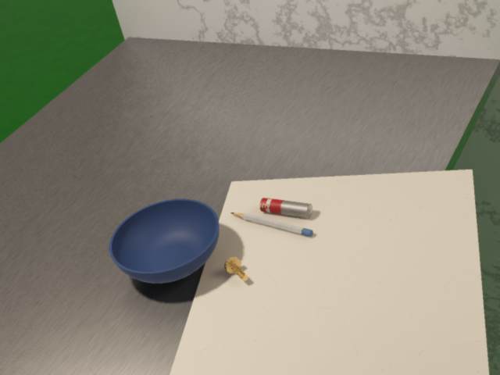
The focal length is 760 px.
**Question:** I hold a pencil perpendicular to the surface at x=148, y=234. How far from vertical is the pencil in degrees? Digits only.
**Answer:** 45

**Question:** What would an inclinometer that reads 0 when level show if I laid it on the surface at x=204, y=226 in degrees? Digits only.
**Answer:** 51

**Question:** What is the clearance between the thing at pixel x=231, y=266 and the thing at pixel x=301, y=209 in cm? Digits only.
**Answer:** 9.3

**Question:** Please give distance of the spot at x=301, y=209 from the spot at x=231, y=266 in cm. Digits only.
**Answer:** 11.8

